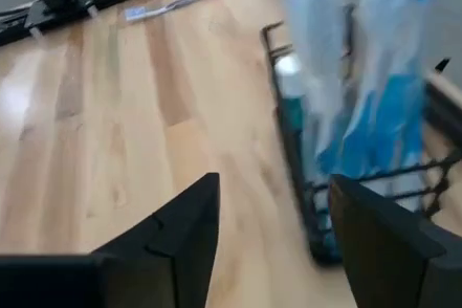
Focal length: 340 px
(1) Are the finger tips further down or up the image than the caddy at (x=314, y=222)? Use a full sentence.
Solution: In the image, the finger tips appear further up.
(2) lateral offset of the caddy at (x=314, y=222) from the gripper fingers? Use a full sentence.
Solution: The sideways correction needed to align the end effector with the caddy at (x=314, y=222) is 3.9 centimetres to the right.
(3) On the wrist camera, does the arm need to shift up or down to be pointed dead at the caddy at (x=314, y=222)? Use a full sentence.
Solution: The gripper, to aim squarely at the caddy at (x=314, y=222), must move in the image down.
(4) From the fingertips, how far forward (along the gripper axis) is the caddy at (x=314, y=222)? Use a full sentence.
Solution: The forward offset of the caddy at (x=314, y=222) from the gripper's fingertips along the approach axis is 10.1 centimetres.
